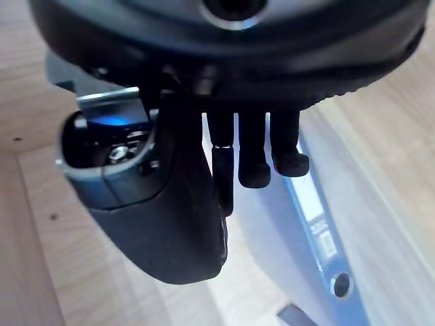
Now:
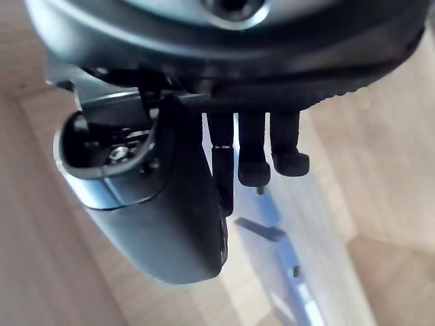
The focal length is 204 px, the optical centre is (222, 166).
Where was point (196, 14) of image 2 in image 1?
moved
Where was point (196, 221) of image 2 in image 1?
on the gripper
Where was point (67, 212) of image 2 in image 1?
[16, 313]
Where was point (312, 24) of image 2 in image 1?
on the gripper
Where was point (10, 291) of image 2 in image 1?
out of view
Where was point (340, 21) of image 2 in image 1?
on the gripper
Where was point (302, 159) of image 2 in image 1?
on the gripper
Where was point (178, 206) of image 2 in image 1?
on the gripper
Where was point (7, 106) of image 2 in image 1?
out of view
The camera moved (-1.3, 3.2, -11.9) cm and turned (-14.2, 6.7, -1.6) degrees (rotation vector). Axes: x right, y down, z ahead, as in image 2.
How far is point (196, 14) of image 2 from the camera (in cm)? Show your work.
Match in image 1: it moved, so can't triangulate
Depth ≈ 3.6 cm
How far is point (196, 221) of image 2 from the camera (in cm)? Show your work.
Match in image 1: it moves with the camera, so can't triangulate
Depth ≈ 6.3 cm
